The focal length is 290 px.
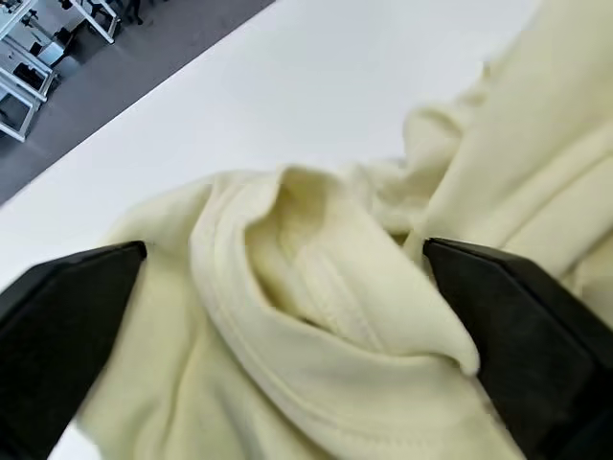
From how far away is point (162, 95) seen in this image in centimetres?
30.2

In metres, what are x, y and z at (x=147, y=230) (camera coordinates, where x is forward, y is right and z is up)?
(0.098, -0.054, 0.004)

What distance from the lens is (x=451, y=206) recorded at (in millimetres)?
92

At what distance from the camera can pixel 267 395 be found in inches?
2.98

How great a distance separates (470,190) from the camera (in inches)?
3.59

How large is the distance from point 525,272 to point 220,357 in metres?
0.079

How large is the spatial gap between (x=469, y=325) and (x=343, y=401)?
3.6 centimetres

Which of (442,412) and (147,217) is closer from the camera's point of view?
(442,412)

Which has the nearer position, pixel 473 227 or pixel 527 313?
pixel 527 313

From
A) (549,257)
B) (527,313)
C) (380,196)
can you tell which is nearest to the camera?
(527,313)

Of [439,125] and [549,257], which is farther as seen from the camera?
[439,125]

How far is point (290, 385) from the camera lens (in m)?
0.073

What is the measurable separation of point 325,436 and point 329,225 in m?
0.055

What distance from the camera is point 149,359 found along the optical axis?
0.084 m

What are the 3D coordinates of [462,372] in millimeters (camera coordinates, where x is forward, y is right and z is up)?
(69, 37, -31)

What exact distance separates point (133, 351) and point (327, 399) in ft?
0.186

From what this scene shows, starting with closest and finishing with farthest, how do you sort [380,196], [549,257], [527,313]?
[527,313] → [549,257] → [380,196]

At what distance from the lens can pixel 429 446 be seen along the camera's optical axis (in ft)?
0.217

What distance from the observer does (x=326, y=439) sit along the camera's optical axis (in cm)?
6.9

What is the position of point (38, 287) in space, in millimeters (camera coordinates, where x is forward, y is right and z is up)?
(59, -55, -9)

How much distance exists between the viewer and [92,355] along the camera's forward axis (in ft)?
0.237

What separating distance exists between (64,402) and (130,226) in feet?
0.189

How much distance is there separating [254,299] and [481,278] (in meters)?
0.056
